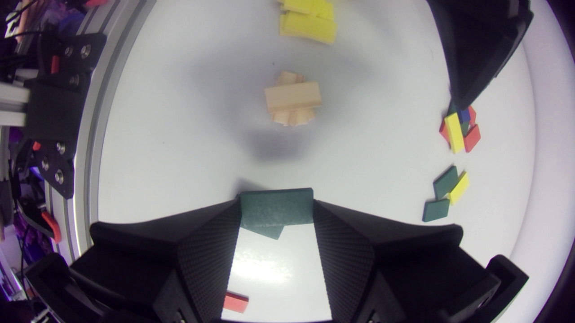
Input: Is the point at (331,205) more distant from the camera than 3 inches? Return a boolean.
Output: true
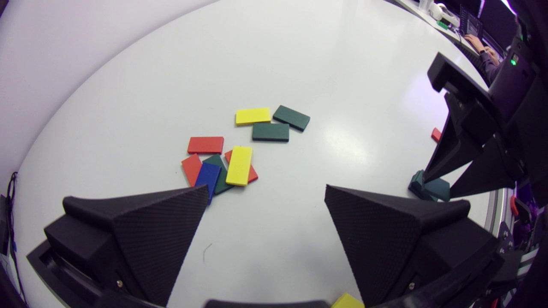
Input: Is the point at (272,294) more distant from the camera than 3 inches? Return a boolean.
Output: true
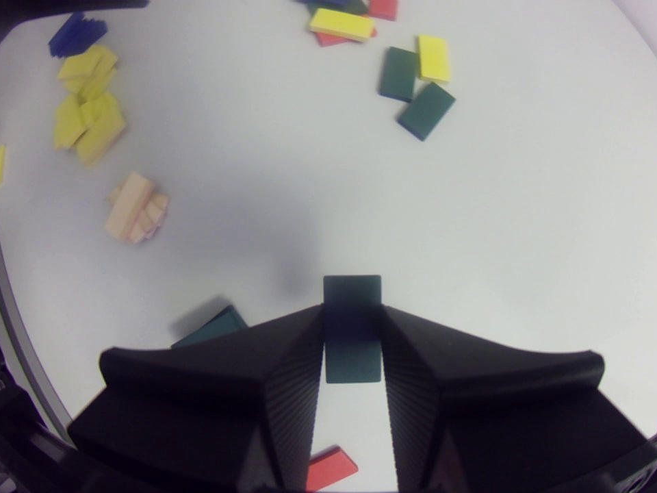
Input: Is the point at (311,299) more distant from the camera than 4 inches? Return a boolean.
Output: true
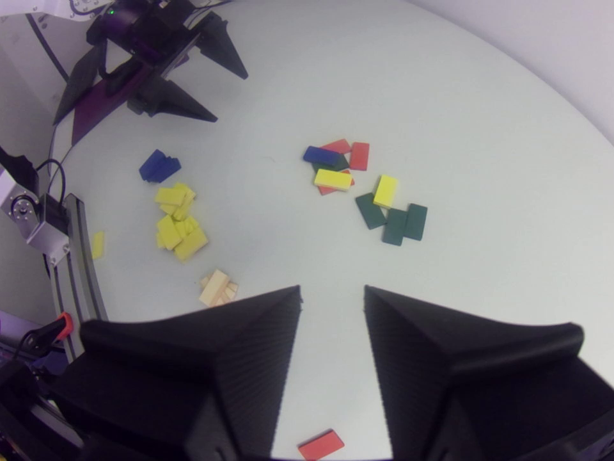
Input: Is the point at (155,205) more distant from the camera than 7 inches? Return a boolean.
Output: true
